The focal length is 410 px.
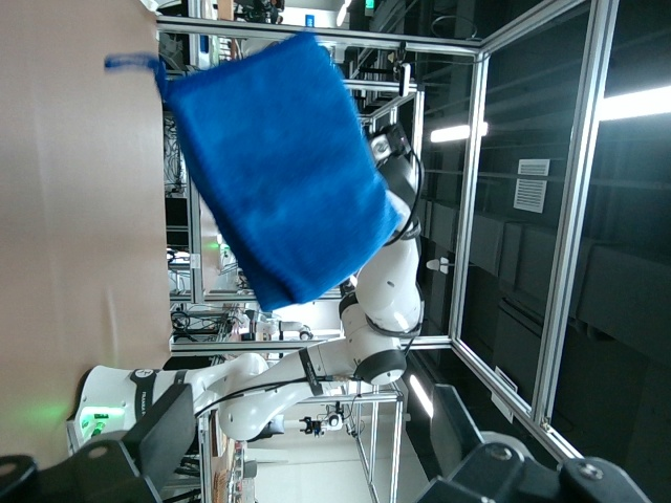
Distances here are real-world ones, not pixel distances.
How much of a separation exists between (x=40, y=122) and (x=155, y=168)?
0.671m

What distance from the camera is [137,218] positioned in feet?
3.912

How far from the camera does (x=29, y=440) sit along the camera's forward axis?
26.78 inches

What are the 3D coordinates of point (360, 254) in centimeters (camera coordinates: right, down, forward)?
(1.4, -0.1, 26.2)

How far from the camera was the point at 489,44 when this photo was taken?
1.295 m

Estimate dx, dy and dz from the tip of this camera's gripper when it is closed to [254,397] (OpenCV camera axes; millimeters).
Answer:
(-175, 249, 726)

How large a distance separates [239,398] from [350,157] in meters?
0.778

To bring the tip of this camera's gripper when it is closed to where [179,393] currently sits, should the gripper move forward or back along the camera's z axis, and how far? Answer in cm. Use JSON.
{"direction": "back", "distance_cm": 2.5}

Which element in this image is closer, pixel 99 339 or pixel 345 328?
pixel 345 328

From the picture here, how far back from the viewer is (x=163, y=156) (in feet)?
4.753

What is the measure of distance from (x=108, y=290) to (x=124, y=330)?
152 millimetres

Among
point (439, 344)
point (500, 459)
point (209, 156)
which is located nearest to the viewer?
point (500, 459)

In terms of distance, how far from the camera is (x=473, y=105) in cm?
141.7

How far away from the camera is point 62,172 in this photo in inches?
30.66

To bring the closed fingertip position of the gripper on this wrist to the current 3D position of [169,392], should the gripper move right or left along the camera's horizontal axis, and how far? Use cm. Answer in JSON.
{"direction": "left", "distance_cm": 4.9}

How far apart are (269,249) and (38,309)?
0.668 m

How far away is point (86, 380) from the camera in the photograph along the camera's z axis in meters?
0.879

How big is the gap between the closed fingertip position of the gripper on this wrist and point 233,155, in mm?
157

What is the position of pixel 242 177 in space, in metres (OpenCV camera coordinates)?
(-0.059, -0.048, 0.248)

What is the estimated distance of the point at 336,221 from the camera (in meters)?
0.258

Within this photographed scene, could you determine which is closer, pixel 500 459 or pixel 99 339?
pixel 500 459

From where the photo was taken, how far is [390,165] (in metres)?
0.524

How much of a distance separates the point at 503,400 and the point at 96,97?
4.475 feet

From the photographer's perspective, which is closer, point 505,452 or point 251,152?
point 505,452

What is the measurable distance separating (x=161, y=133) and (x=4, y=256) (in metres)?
0.933

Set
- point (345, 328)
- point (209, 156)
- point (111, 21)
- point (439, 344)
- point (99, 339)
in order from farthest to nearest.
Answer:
point (439, 344), point (111, 21), point (99, 339), point (345, 328), point (209, 156)

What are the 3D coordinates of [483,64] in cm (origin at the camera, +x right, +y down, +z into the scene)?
(49.0, -64.8, 136.3)
